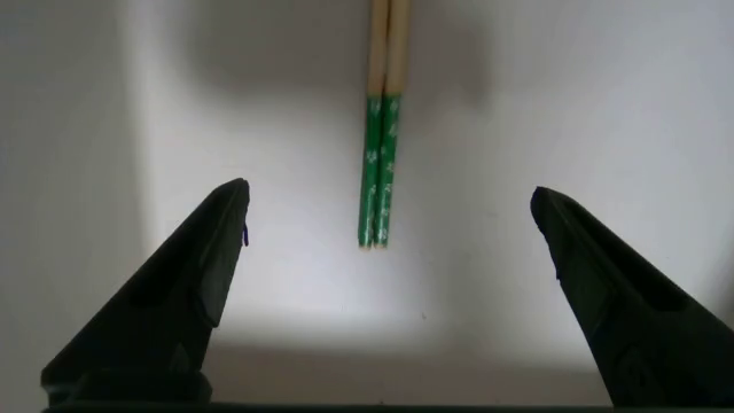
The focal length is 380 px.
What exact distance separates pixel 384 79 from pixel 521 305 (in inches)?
5.83

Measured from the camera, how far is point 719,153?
0.582 feet

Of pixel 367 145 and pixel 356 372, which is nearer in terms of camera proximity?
pixel 367 145

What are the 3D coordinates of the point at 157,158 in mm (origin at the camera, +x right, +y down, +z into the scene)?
(-98, -21, 176)

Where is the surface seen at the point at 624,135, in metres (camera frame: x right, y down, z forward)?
(0.121, -0.032, 0.173)

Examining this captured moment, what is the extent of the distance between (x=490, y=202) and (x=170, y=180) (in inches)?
6.18

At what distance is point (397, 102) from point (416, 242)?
0.241ft

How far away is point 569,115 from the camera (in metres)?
0.169

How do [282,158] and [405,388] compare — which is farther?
[405,388]

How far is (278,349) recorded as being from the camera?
0.232m

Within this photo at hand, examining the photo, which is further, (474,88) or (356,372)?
(356,372)

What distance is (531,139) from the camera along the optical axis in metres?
0.173

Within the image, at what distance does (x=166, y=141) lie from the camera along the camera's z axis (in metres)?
0.173

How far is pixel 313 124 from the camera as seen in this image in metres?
0.170

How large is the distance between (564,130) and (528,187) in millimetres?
31

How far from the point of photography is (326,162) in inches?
6.98

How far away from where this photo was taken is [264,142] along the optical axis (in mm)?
173

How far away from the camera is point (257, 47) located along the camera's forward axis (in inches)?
6.15

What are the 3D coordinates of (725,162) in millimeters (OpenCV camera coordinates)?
(174, -20, 179)

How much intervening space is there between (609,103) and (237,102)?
0.165 m

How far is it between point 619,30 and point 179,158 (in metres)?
0.200
